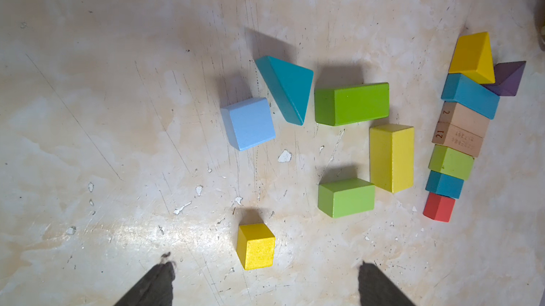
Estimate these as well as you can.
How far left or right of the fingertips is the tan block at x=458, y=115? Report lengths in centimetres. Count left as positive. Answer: -23.4
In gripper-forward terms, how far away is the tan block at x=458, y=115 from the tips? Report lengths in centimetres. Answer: 20.7
